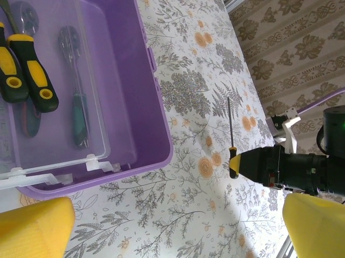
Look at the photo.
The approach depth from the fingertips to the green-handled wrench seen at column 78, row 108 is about 15.6cm.
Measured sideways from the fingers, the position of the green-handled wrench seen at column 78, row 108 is 11.2cm to the left.
